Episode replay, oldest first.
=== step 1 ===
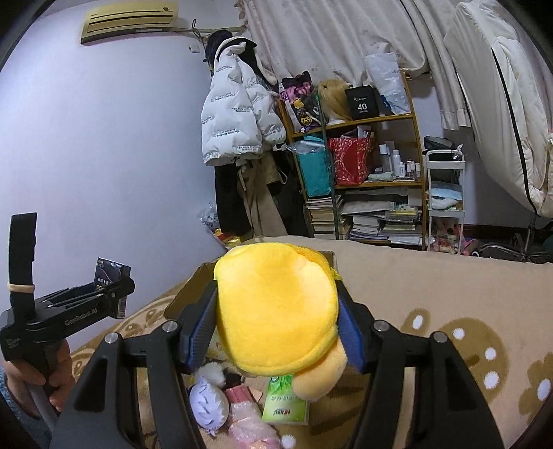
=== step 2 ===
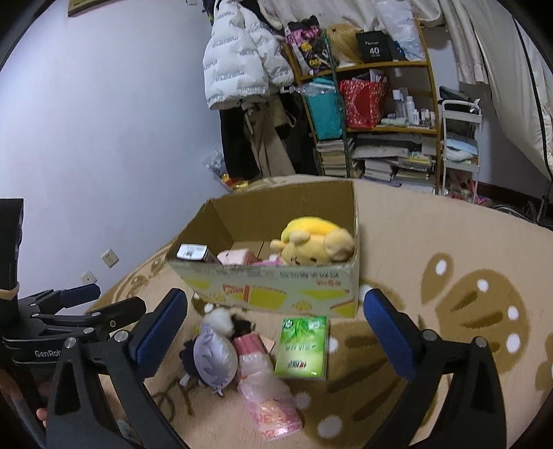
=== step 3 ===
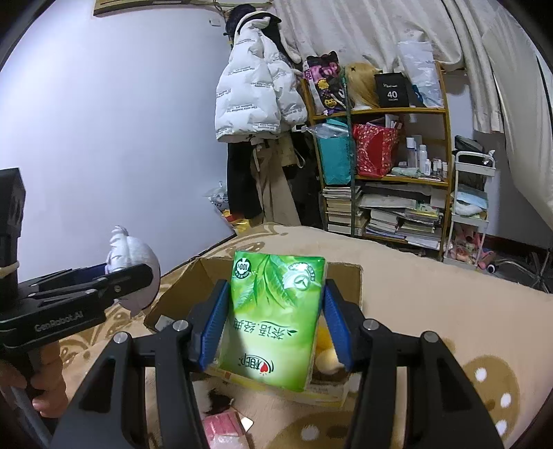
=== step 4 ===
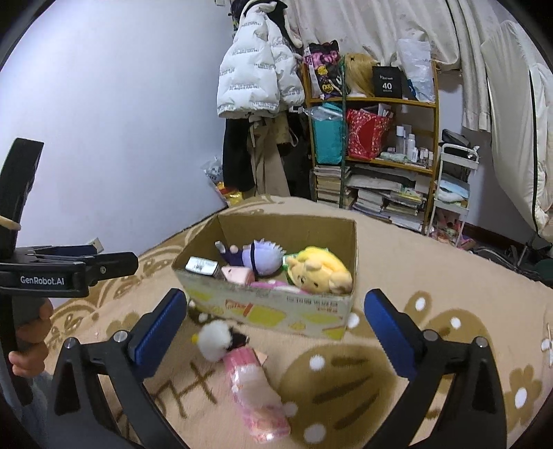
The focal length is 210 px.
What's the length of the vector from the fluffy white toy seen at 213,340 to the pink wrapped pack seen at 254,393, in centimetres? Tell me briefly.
9.1cm
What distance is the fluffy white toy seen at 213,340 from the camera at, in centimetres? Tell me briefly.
Approximately 24.7cm.
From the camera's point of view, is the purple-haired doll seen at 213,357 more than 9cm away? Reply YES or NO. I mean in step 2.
YES
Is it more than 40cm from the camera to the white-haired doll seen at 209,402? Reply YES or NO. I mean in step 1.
NO
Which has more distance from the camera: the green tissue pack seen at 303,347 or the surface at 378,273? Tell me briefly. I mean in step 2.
Looks like the surface at 378,273.
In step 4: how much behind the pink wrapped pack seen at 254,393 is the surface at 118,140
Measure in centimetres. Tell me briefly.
Roughly 66.5cm farther from the camera.
